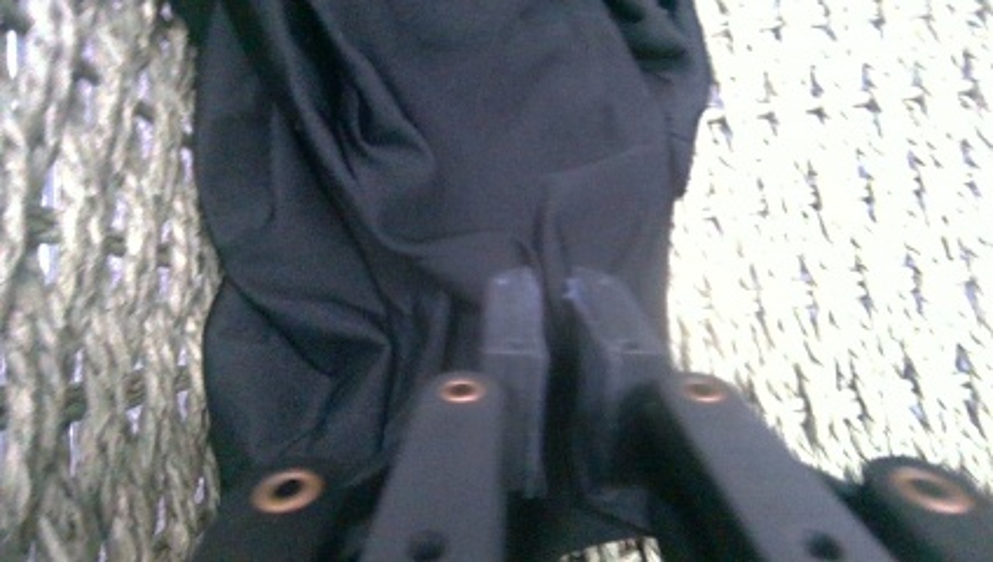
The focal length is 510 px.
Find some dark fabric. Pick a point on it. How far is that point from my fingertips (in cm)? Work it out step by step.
Where the fingertips would meet: pixel (540, 315), depth ≈ 11.4 cm
Dark fabric: pixel (446, 141), depth ≈ 9.8 cm
Forward = object depth − fingertip depth = 9.8 − 11.4 = -1.6 cm
Right of the fingertips ≈ -1.9 cm
Down from the fingertips ≈ -3.4 cm
Distance = √(forward² + right² + down²) = √((-1.6)² + (-1.9)² + (-3.4)²) = 4.2 cm
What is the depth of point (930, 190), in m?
0.122
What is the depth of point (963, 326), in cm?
11.7
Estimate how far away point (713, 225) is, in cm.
12.1
